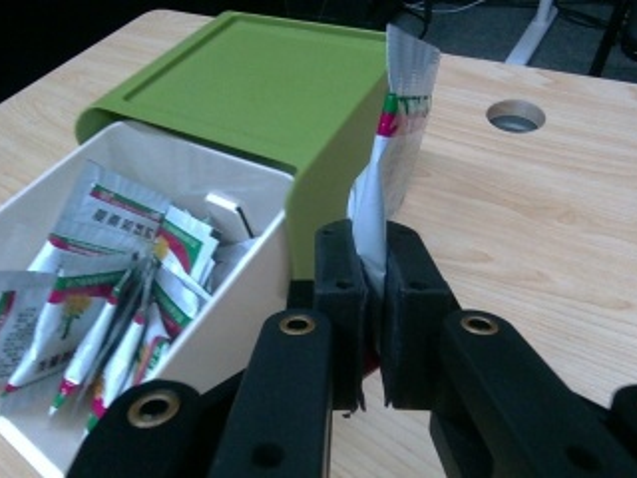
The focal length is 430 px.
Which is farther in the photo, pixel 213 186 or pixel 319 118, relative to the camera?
pixel 213 186

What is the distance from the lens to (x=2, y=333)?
0.684ft

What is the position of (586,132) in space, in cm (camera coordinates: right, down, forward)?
(22.5, -9.0, 36.1)

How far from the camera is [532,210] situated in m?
0.315

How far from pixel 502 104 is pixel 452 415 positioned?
395mm

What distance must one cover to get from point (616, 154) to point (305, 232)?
28.8cm

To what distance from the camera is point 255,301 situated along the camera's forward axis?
7.34 inches

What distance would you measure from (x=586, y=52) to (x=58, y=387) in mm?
1821

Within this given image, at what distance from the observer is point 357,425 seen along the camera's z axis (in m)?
0.237

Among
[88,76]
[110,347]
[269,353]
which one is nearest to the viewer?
[269,353]

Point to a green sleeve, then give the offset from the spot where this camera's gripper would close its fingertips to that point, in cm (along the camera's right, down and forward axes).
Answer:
(245, 90), offset (-4.8, -8.5, 11.7)

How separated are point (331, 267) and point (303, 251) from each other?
12.0 centimetres

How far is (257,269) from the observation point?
17.8cm

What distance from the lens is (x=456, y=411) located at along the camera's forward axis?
0.073 meters

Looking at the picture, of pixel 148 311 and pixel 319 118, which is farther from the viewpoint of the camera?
pixel 148 311

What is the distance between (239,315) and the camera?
17.9 cm

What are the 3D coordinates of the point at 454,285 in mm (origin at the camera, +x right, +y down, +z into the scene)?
(89, 31, 284)

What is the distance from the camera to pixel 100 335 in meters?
0.223
